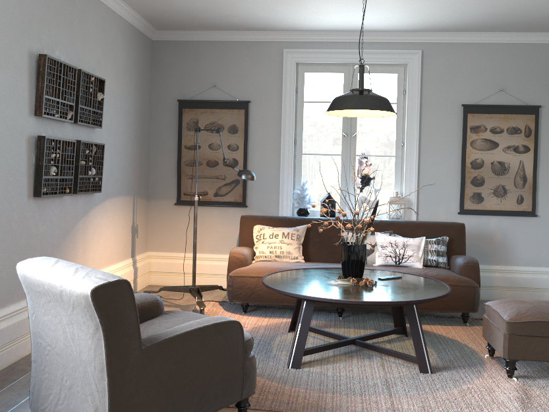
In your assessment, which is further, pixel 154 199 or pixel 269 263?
pixel 154 199

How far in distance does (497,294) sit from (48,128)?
4.55 meters

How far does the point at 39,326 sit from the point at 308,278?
1.98 metres

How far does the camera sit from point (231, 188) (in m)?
6.25

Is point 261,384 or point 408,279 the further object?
point 408,279

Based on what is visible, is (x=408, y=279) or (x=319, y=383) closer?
(x=319, y=383)

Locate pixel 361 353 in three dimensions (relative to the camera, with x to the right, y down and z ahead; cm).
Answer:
(60, 101, 406)

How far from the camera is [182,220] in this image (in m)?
6.36

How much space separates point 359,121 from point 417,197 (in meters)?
1.00

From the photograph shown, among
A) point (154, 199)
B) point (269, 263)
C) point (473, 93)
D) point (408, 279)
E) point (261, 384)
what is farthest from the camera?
point (154, 199)

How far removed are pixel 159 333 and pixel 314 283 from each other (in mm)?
1654

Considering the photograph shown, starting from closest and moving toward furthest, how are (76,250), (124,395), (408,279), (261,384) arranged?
1. (124,395)
2. (261,384)
3. (408,279)
4. (76,250)

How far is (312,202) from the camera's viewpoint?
6128mm

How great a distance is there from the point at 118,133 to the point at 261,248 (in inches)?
67.1

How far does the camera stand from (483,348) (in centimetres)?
425

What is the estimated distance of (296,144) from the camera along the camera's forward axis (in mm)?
6249

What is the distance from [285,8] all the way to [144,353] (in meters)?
3.78

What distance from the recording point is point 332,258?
18.2 ft

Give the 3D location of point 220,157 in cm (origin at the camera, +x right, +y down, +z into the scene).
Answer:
(-58, -51, 624)

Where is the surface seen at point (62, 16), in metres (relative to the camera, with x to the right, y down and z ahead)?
(-1.55, -1.38, 4.23)

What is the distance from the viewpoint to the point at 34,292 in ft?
8.80

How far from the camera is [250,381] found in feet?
9.21

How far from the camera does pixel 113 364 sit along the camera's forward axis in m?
2.31
